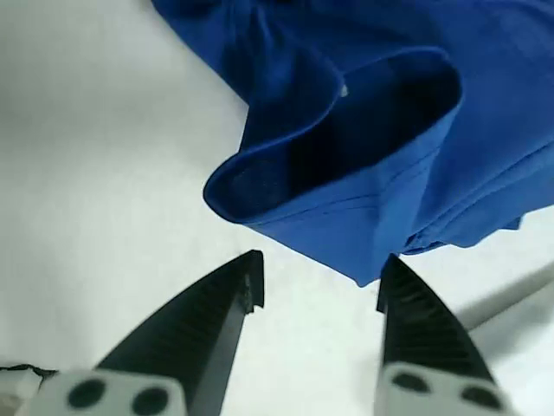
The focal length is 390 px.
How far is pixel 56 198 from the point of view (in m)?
0.184

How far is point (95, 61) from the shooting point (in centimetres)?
16.0

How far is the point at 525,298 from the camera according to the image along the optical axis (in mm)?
197

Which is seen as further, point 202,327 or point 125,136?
point 125,136

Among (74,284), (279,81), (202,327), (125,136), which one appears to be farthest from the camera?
(74,284)

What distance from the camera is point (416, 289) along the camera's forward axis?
0.358 ft

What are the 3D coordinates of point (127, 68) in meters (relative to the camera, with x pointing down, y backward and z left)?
(-0.057, -0.161, 0.065)

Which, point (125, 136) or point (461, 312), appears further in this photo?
point (461, 312)

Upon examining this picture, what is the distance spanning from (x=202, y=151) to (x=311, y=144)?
5.0cm

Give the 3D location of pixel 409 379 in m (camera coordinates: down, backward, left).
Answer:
(0.033, -0.075, -0.024)

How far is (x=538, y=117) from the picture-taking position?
156 millimetres

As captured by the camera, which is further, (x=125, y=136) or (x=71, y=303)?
(x=71, y=303)

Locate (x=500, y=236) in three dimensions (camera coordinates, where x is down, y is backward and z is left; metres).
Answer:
(0.013, -0.189, -0.104)

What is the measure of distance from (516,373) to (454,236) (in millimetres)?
79

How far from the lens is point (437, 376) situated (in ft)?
0.250

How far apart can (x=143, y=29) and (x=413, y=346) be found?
149 mm

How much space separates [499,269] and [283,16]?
0.517 feet

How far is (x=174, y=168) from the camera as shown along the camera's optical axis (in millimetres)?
178

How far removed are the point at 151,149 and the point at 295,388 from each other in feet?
0.520

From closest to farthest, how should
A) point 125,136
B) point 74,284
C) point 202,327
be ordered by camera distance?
point 202,327 → point 125,136 → point 74,284

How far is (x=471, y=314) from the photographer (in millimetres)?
208

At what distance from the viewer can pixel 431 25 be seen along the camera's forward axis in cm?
15.0

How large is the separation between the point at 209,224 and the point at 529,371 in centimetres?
17.4
